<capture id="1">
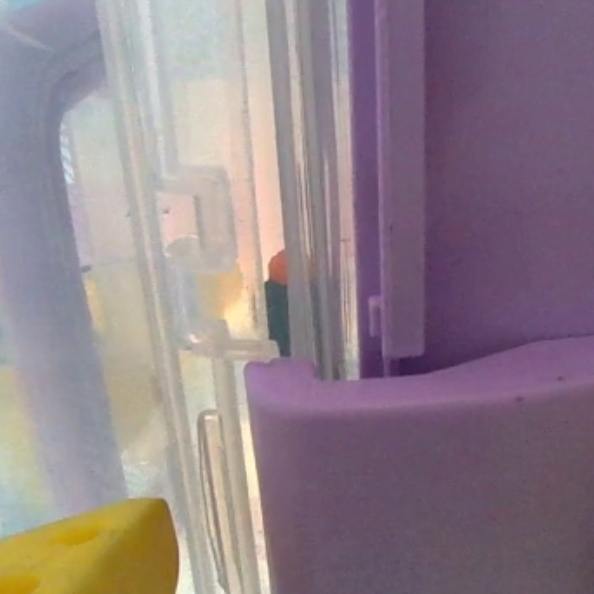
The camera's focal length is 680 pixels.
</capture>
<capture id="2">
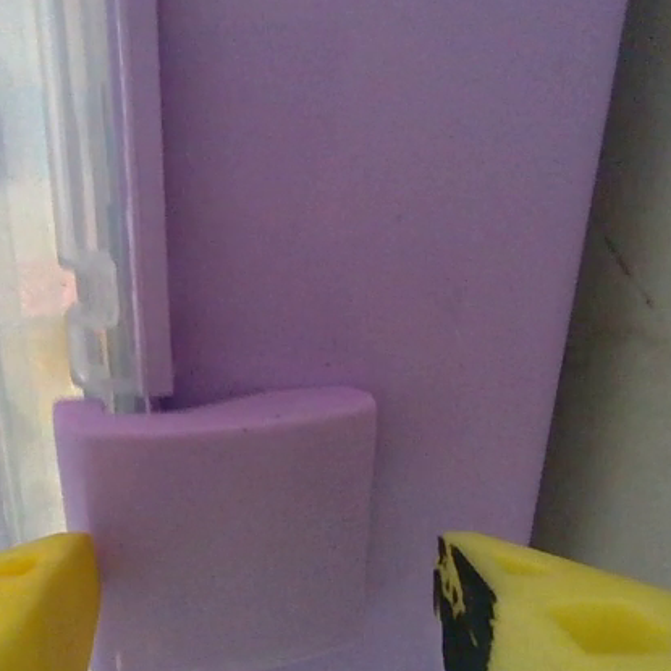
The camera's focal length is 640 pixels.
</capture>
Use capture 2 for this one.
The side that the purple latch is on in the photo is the left.
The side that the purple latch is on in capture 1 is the right.
